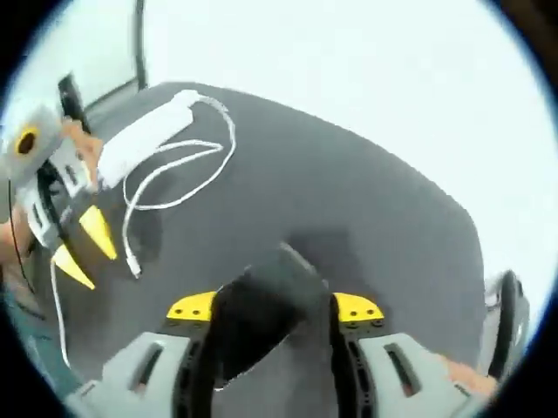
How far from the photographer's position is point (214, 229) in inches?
7.87

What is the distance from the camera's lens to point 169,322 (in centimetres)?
6.1

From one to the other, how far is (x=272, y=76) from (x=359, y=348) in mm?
520

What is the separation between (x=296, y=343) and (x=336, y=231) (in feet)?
0.461

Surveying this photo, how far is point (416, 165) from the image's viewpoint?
0.367 metres

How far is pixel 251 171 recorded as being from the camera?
0.856 feet

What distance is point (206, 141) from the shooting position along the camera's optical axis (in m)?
0.292

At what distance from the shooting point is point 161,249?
0.571ft

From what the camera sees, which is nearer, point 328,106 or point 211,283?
point 211,283

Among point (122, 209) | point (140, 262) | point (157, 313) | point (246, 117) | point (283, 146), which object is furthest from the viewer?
point (246, 117)

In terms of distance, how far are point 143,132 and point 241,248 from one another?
27.3cm

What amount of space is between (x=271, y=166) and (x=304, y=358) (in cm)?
25.0

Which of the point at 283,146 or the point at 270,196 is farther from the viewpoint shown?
the point at 283,146

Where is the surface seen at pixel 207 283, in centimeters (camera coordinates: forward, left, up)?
(16.3, 7.1, -7.5)

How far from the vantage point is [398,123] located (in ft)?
1.077

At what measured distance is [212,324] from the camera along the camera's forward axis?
0.069 meters

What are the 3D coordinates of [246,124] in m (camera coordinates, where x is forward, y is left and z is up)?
(0.339, 0.064, 0.168)
